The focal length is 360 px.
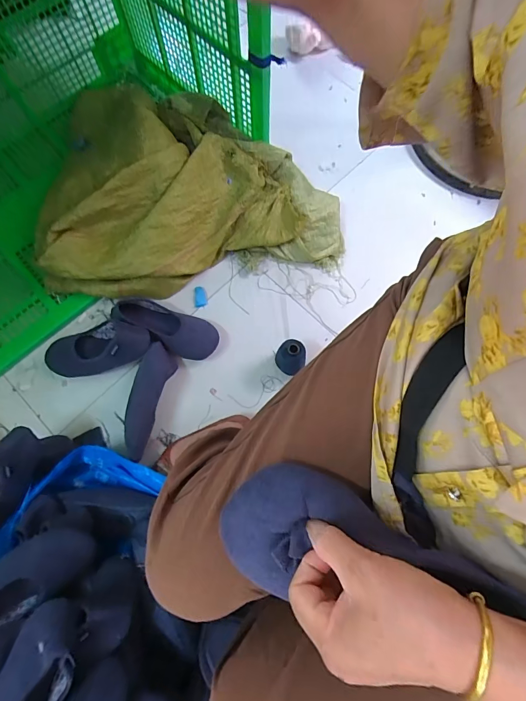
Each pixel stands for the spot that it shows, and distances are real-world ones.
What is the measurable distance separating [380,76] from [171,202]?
0.616 m

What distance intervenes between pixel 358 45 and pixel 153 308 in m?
0.697

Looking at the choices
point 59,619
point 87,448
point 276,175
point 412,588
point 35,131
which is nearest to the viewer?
point 412,588

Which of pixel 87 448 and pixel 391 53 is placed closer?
pixel 391 53

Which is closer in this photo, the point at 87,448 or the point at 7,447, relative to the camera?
the point at 7,447

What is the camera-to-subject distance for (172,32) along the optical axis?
87.0 cm

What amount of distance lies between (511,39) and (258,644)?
0.460m

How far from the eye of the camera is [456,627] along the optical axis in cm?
19.9

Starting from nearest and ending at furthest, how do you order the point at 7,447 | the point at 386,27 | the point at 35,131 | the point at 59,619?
the point at 386,27 < the point at 59,619 < the point at 7,447 < the point at 35,131

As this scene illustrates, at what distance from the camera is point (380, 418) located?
31.9 centimetres

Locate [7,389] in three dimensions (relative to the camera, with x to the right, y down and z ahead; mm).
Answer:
(-585, 90, 833)

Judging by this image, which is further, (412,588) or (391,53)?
(391,53)

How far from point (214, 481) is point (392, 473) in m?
0.156

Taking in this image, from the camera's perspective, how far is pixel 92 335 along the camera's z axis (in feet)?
2.706

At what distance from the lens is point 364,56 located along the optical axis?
0.253m

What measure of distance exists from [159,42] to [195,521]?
3.793ft

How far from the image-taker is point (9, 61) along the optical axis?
0.890 m

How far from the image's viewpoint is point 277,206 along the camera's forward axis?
88.4 cm

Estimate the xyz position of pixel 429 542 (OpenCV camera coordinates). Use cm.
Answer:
(14.8, 17.1, 32.3)

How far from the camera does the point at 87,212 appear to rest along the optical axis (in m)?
0.792

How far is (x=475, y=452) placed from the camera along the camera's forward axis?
0.258 meters

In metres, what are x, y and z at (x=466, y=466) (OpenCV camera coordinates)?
(0.148, 0.085, 0.265)

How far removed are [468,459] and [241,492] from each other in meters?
0.170
